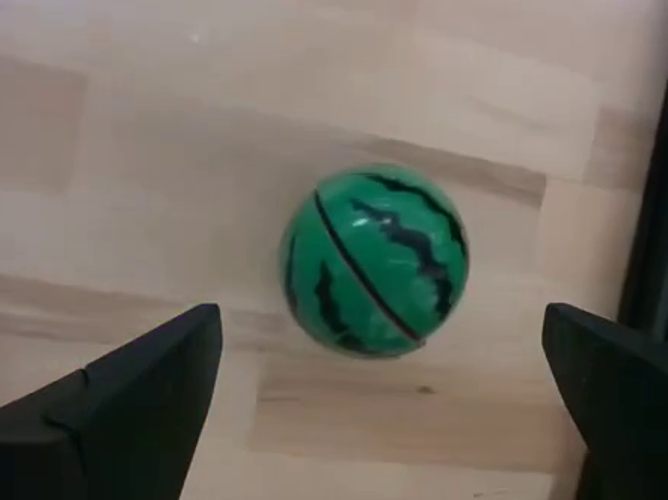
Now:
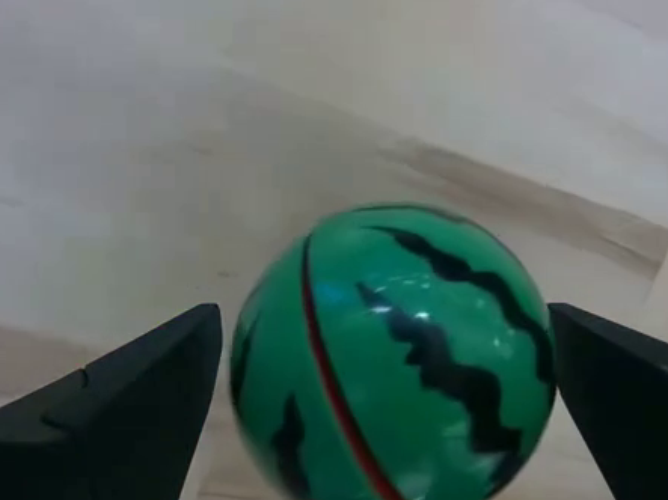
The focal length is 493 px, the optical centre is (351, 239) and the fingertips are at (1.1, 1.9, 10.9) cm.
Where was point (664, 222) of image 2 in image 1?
[538, 169]
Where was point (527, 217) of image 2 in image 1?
[450, 175]
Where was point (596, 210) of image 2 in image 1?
[493, 166]
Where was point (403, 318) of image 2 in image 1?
[379, 214]
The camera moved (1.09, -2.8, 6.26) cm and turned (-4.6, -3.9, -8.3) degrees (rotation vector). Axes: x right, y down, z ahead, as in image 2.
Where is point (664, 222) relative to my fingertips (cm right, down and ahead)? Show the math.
In image 1: (538, 169)
Lens distortion: small
With the camera's turn undone = (538, 169) rotated by (4.6, 3.9, 8.3) degrees = (592, 157)
Parallax in x = 592 − 664 = -72 px
Pixels from centre = 592 − 351 = 241 px
Depth = (focal length × move right − pixels from centre × move ahead) ÷ parallax = (493 × 1.09 − 241 × 6.26) ÷ (-72) = (537.37 − 1508.66) ÷ (-72) = -971.29 ÷ (-72) = 13.5 cm
Right of the camera = (x − centre x) × depth ÷ focal length = (664 − 351) × 13.5 ÷ 493 = 8.6 cm
Down from the camera = (y − centre y) × depth ÷ focal length = (222 − 239) × 13.5 ÷ 493 = -0.5 cm
From the fingertips = (right, down, depth) − fingertips = (8.6, -0.5, 13.5) − (1.1, 1.9, 10.9) = (7.5, -2.4, 2.6) cm
Between the fingers? no
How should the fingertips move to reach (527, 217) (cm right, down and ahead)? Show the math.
In image 1: (450, 175)
Lens distortion: small
With the camera's turn undone = (450, 175) rotated by (4.6, 3.9, 8.3) degrees = (498, 151)
Parallax in y = 151 − 217 = -66 px
Pixels from centre = 151 − 239 = -88 px
Depth = (focal length × move down − pixels from centre × move ahead) ÷ parallax = (493 × (-2.8) − (-88) × 6.26) ÷ (-66) = (-1380.4 − (-550.88)) ÷ (-66) = -829.52 ÷ (-66) = 12.6 cm
Right of the camera = (x − centre x) × depth ÷ focal length = (527 − 351) × 12.6 ÷ 493 = 4.5 cm
Down from the camera = (y − centre y) × depth ÷ focal length = (217 − 239) × 12.6 ÷ 493 = -0.6 cm
From the fingertips = (right, down, depth) − fingertips = (4.5, -0.6, 12.6) − (1.1, 1.9, 10.9) = (3.4, -2.5, 1.7) cm
Between the fingers? no
